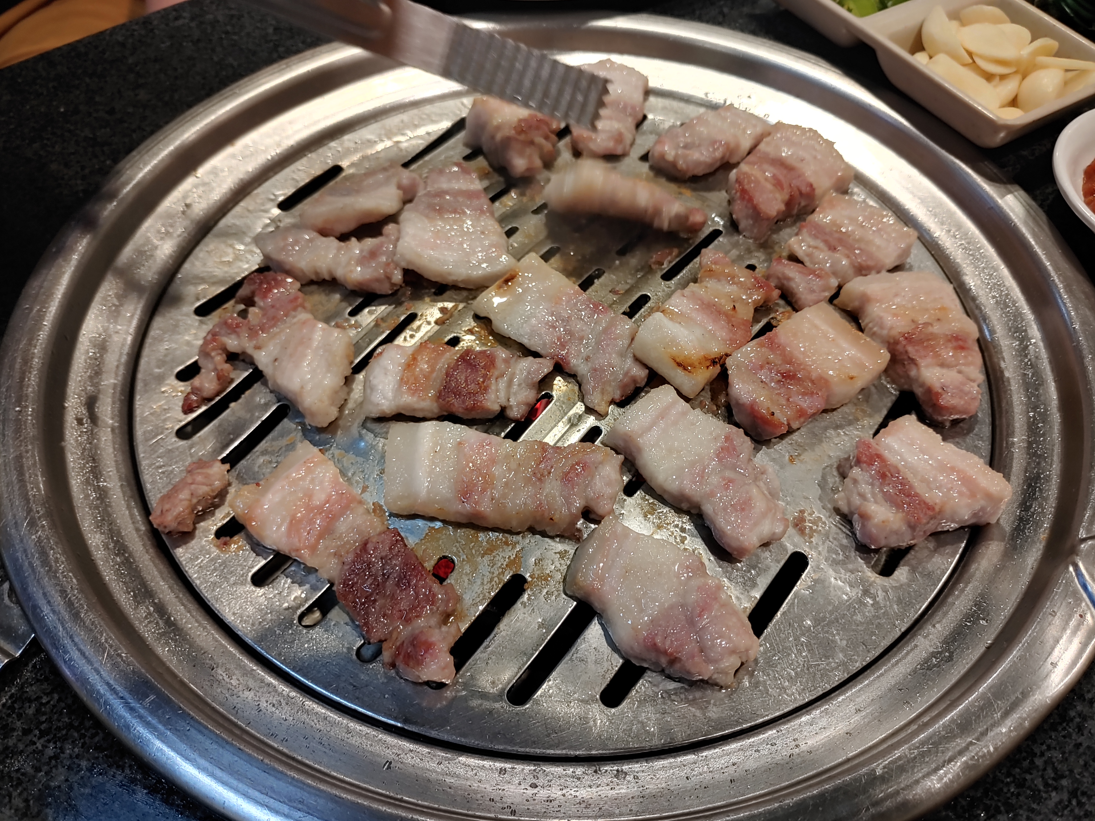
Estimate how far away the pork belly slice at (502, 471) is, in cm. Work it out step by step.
Opposite edges: (385, 456), (621, 491)
True size ~ 6.9 cm
Size in the image = sqrt((621 - 385)**2 + (491 - 456)**2) = 239 px
Focal length ~ 820 px
Depth = focal length * true size / size in the image = 820 * 6.9 / 239 = 23.7 cm
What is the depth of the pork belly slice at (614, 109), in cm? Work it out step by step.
Opposite edges: (608, 58), (608, 155)
True size ~ 4.1 cm
Size in the image = 155 - 58 = 97 px
Depth = focal length * true size / size in the image = 820 * 4.1 / 97 = 34.7 cm
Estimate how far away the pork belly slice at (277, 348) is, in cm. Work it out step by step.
Opposite edges: (198, 348), (353, 348)
True size ~ 5.3 cm
Size in the image = 353 - 198 = 155 px
Depth = focal length * true size / size in the image = 820 * 5.3 / 155 = 28.0 cm
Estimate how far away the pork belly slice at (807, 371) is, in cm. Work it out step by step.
Opposite edges: (735, 419), (868, 337)
True size ~ 5.0 cm
Size in the image = sqrt((868 - 735)**2 + (419 - 337)**2) = 156 px
Depth = focal length * true size / size in the image = 820 * 5.0 / 156 = 26.3 cm
